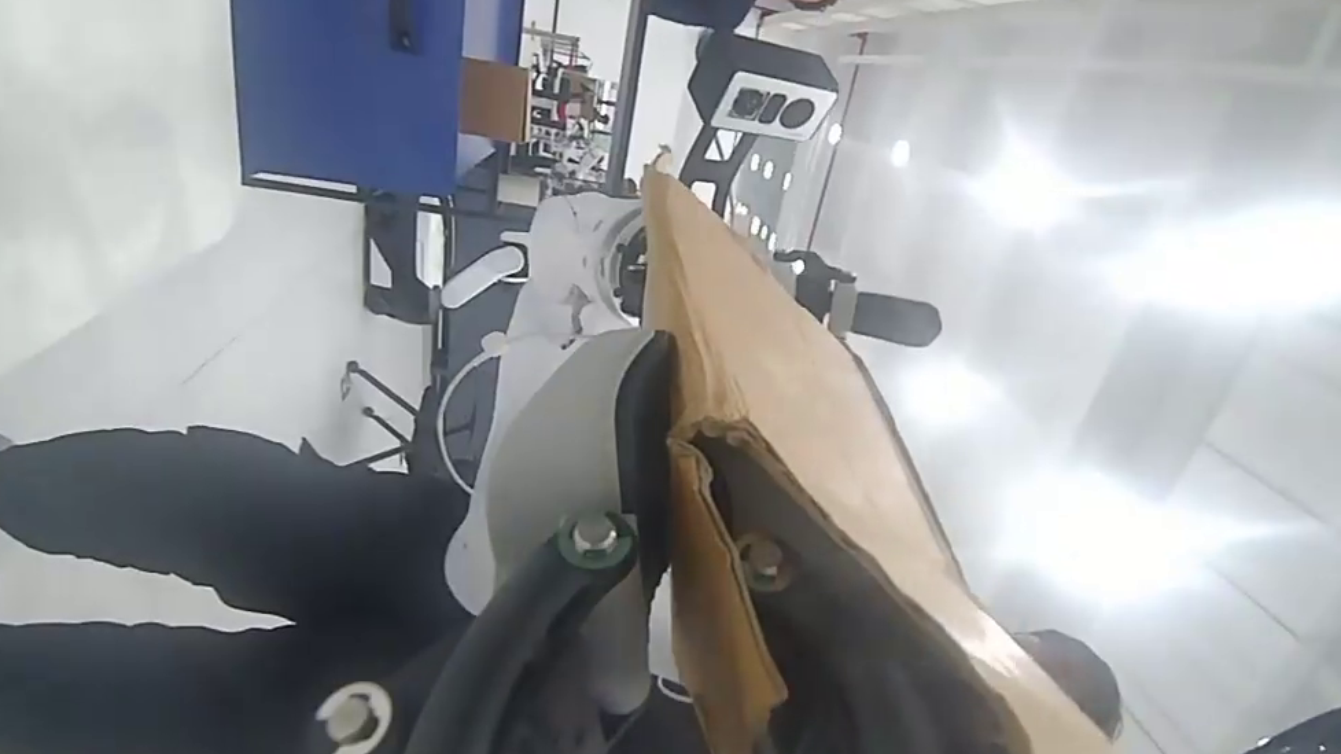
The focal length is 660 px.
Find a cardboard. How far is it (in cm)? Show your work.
Position in the image: (496, 91)
Edge pixels: (493, 138), (496, 62)
Size in pixels = √((496 - 493)² + (138 - 62)²) = 76 px
Real size ≈ 8.2 cm
Depth = focal length · real size / size in pixels = 660 · 8.2 / 76 = 71.2 cm
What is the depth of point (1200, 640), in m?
4.508
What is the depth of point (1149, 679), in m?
4.787
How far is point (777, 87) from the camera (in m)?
0.310
